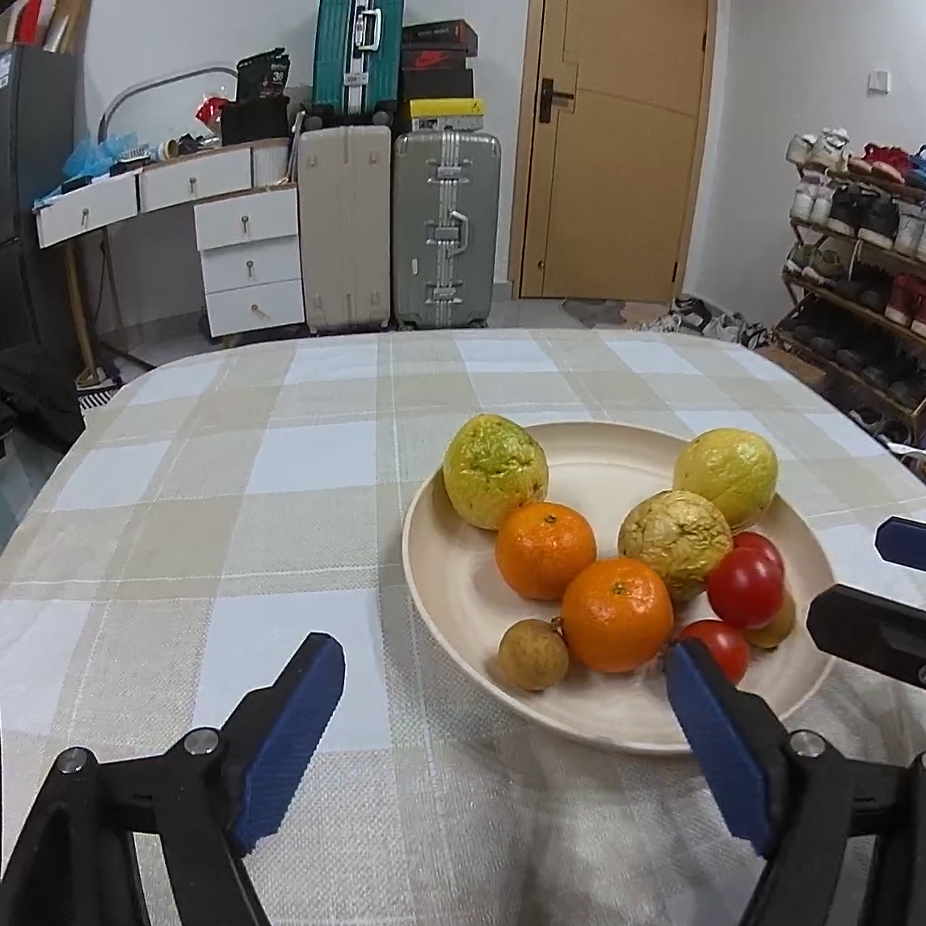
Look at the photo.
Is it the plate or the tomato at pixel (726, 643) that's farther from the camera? The plate
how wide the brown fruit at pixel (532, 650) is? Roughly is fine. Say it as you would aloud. Three centimetres
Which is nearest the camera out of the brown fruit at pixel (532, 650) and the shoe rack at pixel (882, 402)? The brown fruit
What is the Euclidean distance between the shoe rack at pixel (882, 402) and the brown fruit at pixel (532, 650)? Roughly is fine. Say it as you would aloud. One hundred eighty-six centimetres
